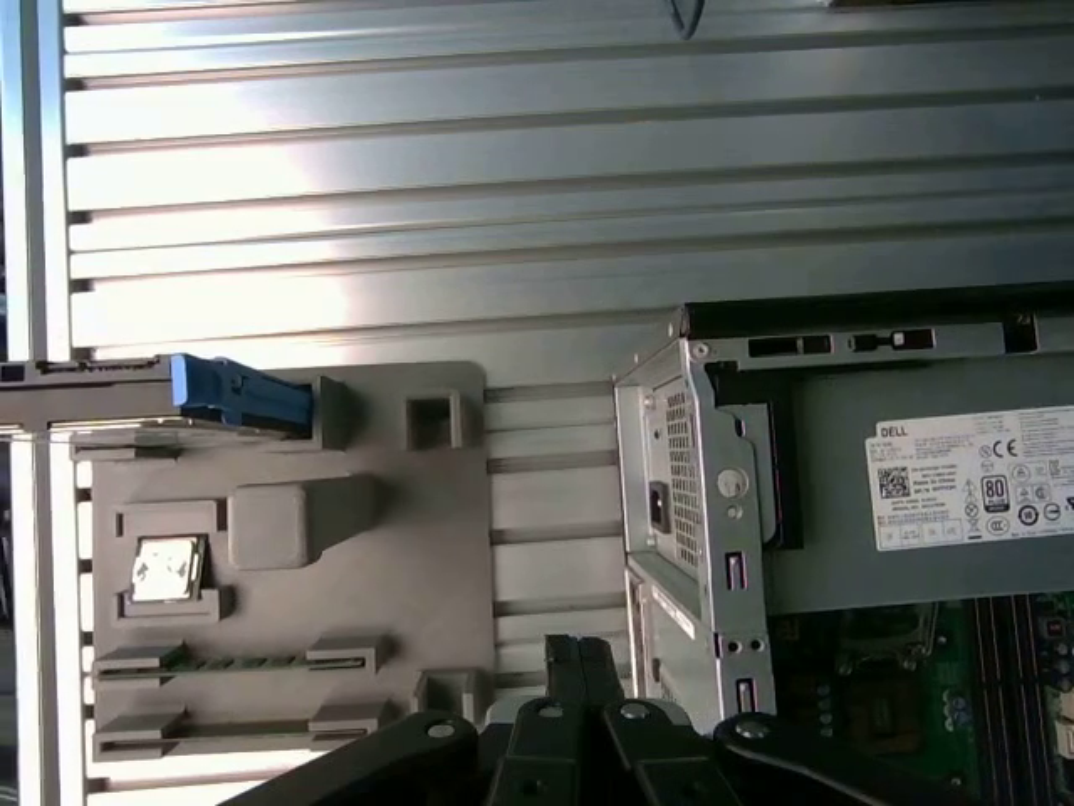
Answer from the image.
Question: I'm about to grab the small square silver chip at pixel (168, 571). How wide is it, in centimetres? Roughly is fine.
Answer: approximately 3 centimetres

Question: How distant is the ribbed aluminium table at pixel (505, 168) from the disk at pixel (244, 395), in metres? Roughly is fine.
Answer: approximately 0.21 metres

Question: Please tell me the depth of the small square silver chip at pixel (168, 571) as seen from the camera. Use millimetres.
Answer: approximately 352 millimetres

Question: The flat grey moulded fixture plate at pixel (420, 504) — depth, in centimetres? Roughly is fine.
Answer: approximately 37 centimetres

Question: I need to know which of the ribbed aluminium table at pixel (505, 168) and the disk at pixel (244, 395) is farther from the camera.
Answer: the ribbed aluminium table

